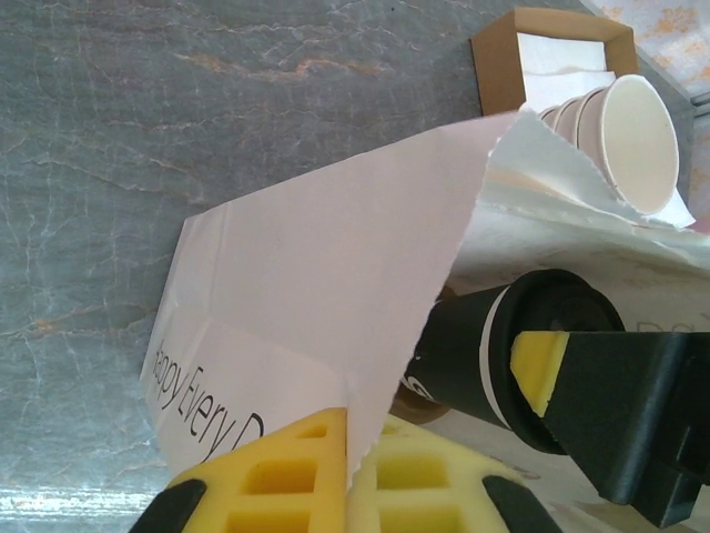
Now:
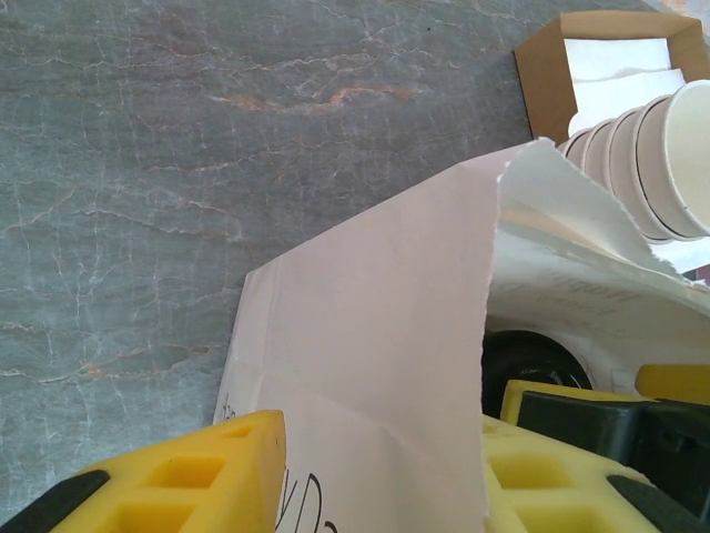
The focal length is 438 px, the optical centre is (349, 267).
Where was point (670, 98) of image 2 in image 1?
[607, 88]
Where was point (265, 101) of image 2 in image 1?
[231, 64]
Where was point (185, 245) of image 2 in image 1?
[145, 204]
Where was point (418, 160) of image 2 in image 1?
[378, 136]
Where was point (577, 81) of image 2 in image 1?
[526, 73]
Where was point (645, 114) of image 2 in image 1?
[585, 102]
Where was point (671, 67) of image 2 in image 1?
[606, 69]
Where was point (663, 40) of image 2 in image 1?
[601, 44]
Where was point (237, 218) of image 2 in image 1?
[199, 179]
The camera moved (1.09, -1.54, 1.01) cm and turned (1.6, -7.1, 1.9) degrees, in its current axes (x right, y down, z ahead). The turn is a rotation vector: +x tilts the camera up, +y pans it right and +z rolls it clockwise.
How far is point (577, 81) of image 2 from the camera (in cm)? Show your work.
Same point in image 1: (526, 73)
Lens distortion: small
Without the rotation = (526, 73) rotated by (-1.6, 7.1, -1.9) degrees = (583, 70)
Parallax in y = 70 - 81 = -11 px
Pixels from centre = 70 - 267 = -197 px
Depth = (focal length * move down - pixels from centre * move ahead) / parallax = (438 * (-1.54) - (-197) * 1.01) / (-11) = (-674.52 - (-198.97)) / (-11) = -475.55 / (-11) = 43.2 cm
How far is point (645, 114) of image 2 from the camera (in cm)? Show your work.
Same point in image 1: (585, 102)
Lens distortion: small
Without the rotation = (585, 102) rotated by (-1.6, 7.1, -1.9) degrees = (651, 94)
Parallax in y = 94 - 114 = -20 px
Pixels from centre = 94 - 267 = -173 px
Depth = (focal length * move down - pixels from centre * move ahead) / parallax = (438 * (-1.54) - (-173) * 1.01) / (-20) = (-674.52 - (-174.73)) / (-20) = -499.79 / (-20) = 25.0 cm
